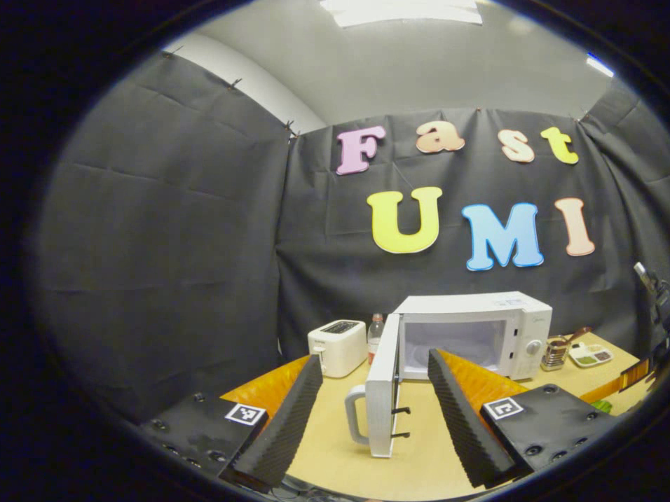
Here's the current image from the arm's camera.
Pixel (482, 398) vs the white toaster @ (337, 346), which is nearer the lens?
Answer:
Pixel (482, 398)
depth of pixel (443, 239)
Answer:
0.88 metres
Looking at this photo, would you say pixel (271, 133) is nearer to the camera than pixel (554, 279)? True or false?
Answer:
False
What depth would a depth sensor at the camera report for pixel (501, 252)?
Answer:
0.77 metres
